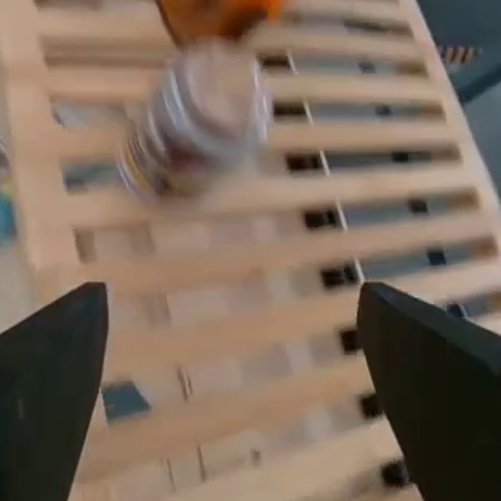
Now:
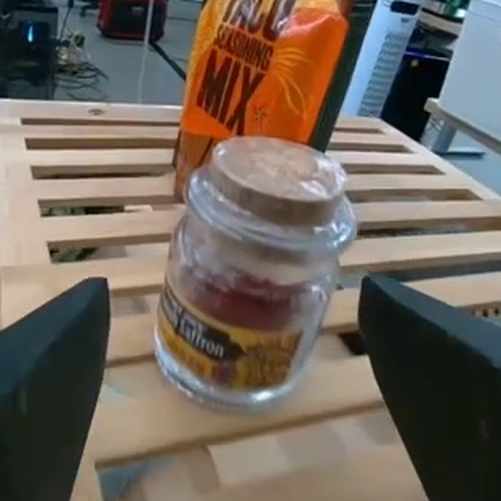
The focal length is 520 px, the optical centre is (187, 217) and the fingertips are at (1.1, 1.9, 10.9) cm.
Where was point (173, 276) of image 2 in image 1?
[141, 129]
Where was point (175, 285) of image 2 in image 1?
[141, 132]
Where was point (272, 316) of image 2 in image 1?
[204, 169]
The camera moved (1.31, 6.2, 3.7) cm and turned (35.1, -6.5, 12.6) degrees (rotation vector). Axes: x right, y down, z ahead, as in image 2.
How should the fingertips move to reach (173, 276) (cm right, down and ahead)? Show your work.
Same point in image 1: (141, 129)
Lens distortion: small
With the camera's turn undone = (141, 129) rotated by (-35.1, 6.5, -12.6) degrees = (219, 469)
Disparity in y = 469 − 276 = 193 px
Pixels from centre = 469 − 217 = 252 px
Depth = (focal length × move down − pixels from centre × move ahead) ÷ disparity = (520 × 6.2 − 252 × 3.7) ÷ 193 = (3224 − 932.4) ÷ 193 = 2291.6 ÷ 193 = 11.9 cm
Right of the camera = (x − centre x) × depth ÷ focal length = (173 − 187) × 11.9 ÷ 520 = -0.3 cm
Down from the camera = (y − centre y) × depth ÷ focal length = (276 − 217) × 11.9 ÷ 520 = 1.4 cm
From the fingertips = (right, down, depth) − fingertips = (-0.3, 1.4, 11.9) − (1.1, 1.9, 10.9) = (-1.4, -0.5, 1.0) cm
Is that point where the fingertips would close? maybe
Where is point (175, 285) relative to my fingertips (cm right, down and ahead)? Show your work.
Same point in image 1: (141, 132)
Lens distortion: small
With the camera's turn undone = (141, 132) rotated by (-35.1, 6.5, -12.6) degrees = (219, 473)
Disparity in y = 473 − 285 = 188 px
Pixels from centre = 473 − 217 = 256 px
Depth = (focal length × move down − pixels from centre × move ahead) ÷ disparity = (520 × 6.2 − 256 × 3.7) ÷ 188 = (3224 − 947.2) ÷ 188 = 2276.8 ÷ 188 = 12.1 cm
Right of the camera = (x − centre x) × depth ÷ focal length = (175 − 187) × 12.1 ÷ 520 = -0.3 cm
Down from the camera = (y − centre y) × depth ÷ focal length = (285 − 217) × 12.1 ÷ 520 = 1.6 cm
From the fingertips = (right, down, depth) − fingertips = (-0.3, 1.6, 12.1) − (1.1, 1.9, 10.9) = (-1.4, -0.3, 1.2) cm
Is that point where the fingertips would close? maybe
